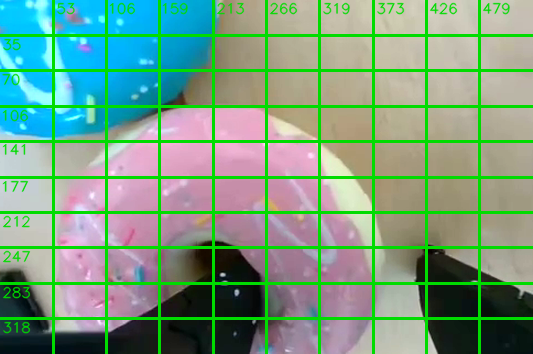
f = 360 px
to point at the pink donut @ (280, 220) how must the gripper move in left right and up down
The horizontal and vertical correction to target the pink donut @ (280, 220) is 16 millimetres to the left and 23 millimetres up.

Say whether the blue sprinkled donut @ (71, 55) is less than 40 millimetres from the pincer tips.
no

